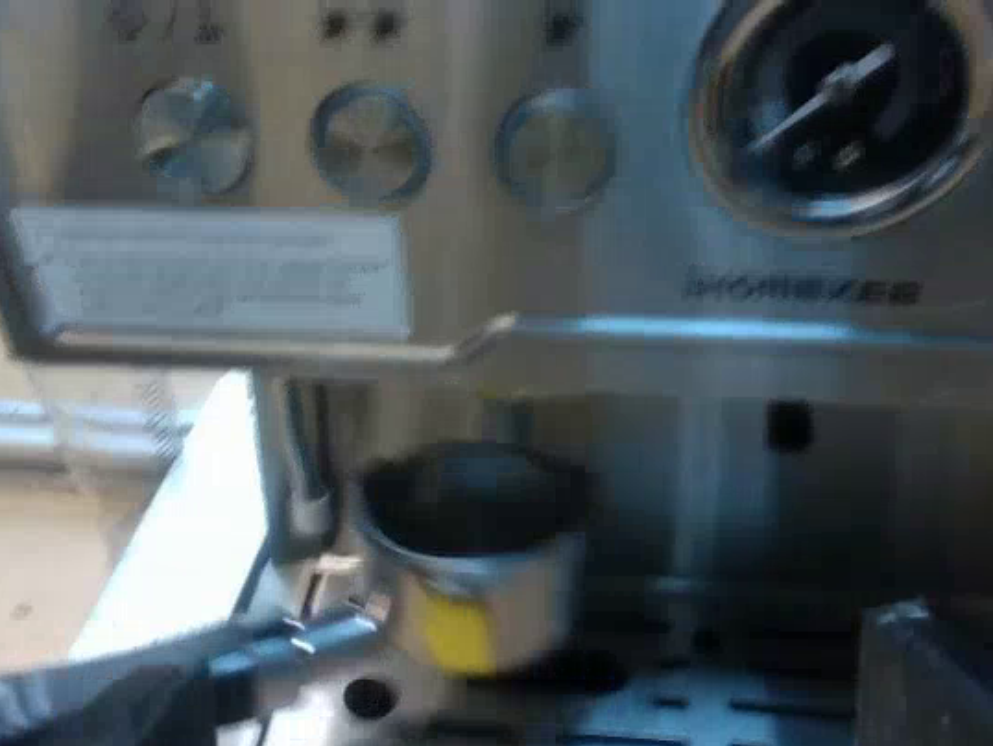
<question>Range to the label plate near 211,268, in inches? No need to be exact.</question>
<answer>8</answer>
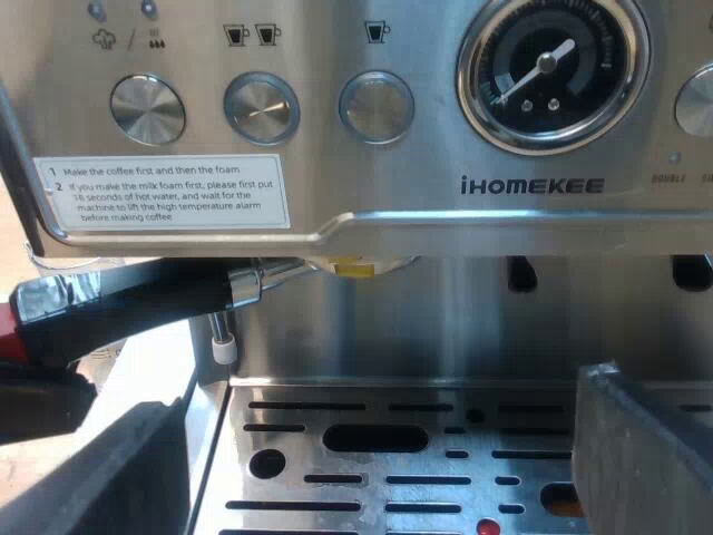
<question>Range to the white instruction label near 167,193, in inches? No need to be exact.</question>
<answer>8</answer>
